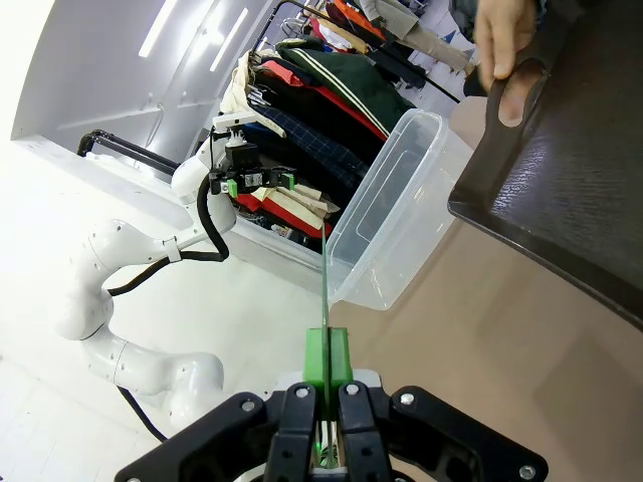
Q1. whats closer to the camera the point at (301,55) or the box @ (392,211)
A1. the box @ (392,211)

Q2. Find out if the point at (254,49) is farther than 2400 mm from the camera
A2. no

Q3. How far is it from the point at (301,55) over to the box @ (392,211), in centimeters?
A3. 126.1 cm

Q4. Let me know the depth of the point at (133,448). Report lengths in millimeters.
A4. 2268 mm

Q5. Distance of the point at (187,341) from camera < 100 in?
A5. yes

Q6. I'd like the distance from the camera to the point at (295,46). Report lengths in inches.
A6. 58.4 in

